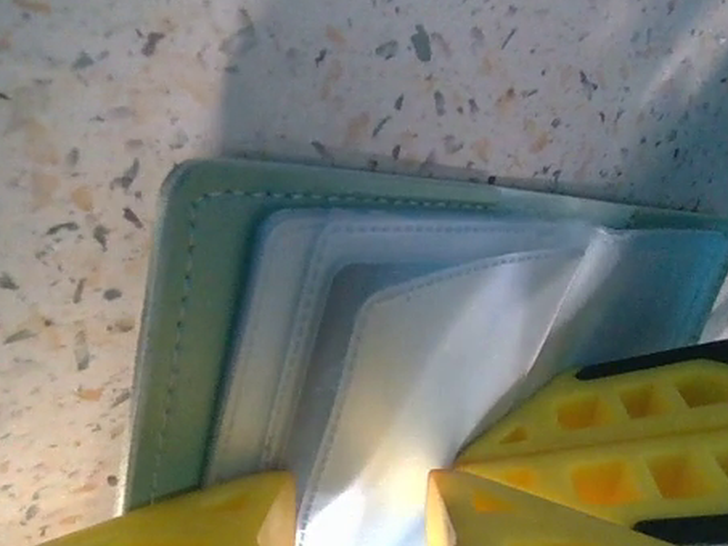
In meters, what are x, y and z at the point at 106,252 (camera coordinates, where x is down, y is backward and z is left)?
(-0.002, -0.070, 0.029)

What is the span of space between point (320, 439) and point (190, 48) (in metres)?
0.054

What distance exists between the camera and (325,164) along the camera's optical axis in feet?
0.273

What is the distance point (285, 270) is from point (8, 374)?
0.033 metres

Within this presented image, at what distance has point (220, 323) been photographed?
76 millimetres

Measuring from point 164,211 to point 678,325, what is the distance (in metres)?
0.146

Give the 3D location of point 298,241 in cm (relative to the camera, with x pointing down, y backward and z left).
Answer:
(-0.4, -7.6, 0.8)

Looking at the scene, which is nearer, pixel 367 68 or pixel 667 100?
pixel 367 68

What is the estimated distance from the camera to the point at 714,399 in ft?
0.407

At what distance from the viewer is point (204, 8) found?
0.066 meters

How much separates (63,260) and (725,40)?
5.35 inches

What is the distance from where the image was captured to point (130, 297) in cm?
7.4

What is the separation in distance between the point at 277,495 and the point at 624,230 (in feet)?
0.296

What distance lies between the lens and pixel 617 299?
138 mm

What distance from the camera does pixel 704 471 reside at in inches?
4.12

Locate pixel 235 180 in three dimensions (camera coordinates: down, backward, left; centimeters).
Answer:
(-1.1, -7.4, 1.5)

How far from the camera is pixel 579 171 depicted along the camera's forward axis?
0.392ft

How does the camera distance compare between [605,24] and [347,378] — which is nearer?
[347,378]

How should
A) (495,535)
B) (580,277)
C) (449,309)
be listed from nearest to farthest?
(495,535) < (449,309) < (580,277)

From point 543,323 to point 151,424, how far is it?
7.4 cm

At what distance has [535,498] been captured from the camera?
7.9 centimetres

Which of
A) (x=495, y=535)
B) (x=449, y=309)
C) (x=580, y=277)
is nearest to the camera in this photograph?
(x=495, y=535)

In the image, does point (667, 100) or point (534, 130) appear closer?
point (534, 130)
